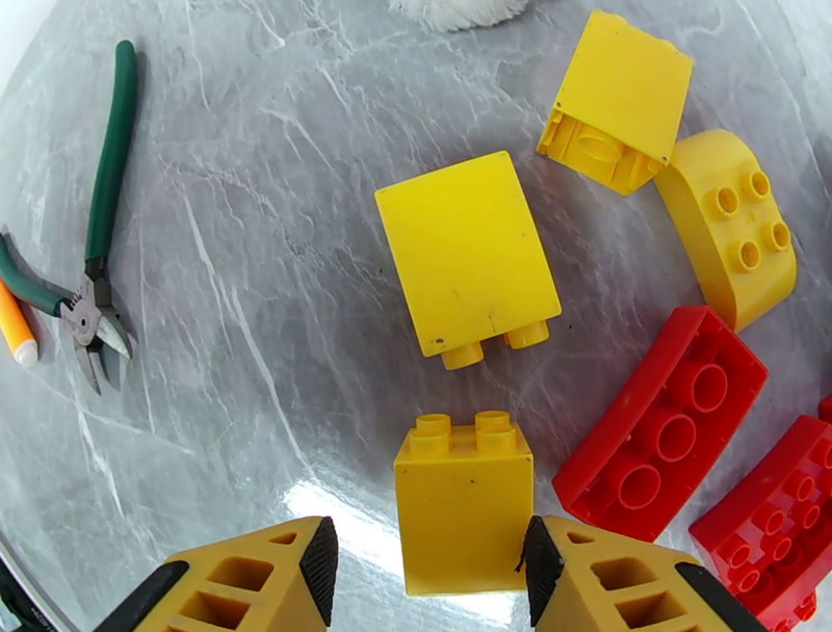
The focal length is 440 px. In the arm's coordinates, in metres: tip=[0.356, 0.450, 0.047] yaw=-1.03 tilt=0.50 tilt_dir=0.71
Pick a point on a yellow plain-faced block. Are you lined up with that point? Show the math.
Yellow plain-faced block: at (463, 477)
Spot straight below the gripper: (437, 528)
Error right in the picture ≈ 0.006 m
Error up in the picture ≈ 0.014 m
Picture right, in the arm's axes = (cos(yaw), sin(yaw)) = (cos(-1.03), sin(-1.03)) = (0.515, -0.857)
Picture up, in the arm's axes = (-sin(yaw), cos(yaw)) = (0.857, 0.515)
Move = error right × picture right + error up × picture up = 0.006 × (0.515, -0.857) + 0.014 × (0.857, 0.515) = (0.015, 0.002) m
Goal = tip + move = (0.356, 0.450) + (0.015, 0.002) = (0.371, 0.452) m
Length of the move = √(0.015² + 0.002²) = 0.015 m
Lined up (within 0.02 m)? 0.015 < 0.02, so yes
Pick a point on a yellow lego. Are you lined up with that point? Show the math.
Yellow lego: at (469, 258)
Spot straight below the gripper: (437, 528)
Error right in the picture ≈ 0.007 m
Error up in the picture ≈ 0.062 m
Picture right, in the arm's axes = (cos(yaw), sin(yaw)) = (cos(-1.03), sin(-1.03)) = (0.515, -0.857)
Picture up, in the arm's axes = (-sin(yaw), cos(yaw)) = (0.857, 0.515)
Move = error right × picture right + error up × picture up = 0.007 × (0.515, -0.857) + 0.062 × (0.857, 0.515) = (0.057, 0.026) m
Goal = tip + move = (0.356, 0.450) + (0.057, 0.026) = (0.413, 0.476) m
Length of the move = √(0.057² + 0.026²) = 0.063 m
Lined up (within 0.02 m)? 0.063 ≥ 0.02, so no
